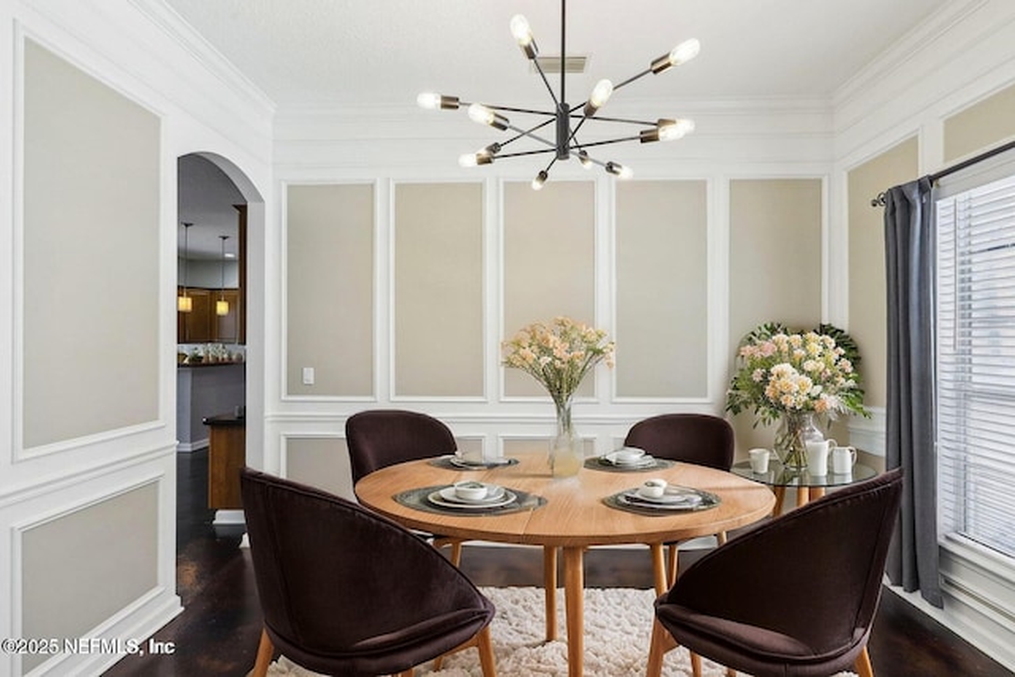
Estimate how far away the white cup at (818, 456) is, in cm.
260.2
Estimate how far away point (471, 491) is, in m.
1.913
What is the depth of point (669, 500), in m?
1.902
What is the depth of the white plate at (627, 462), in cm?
258.6
